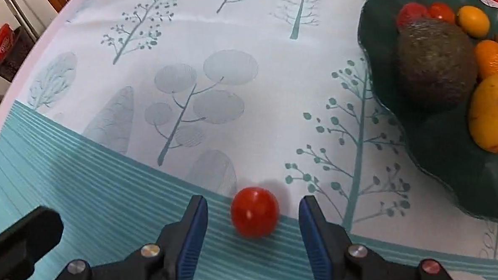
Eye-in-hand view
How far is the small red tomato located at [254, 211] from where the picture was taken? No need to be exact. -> It's 5 inches away.
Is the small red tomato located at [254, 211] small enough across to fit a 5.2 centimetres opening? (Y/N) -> Y
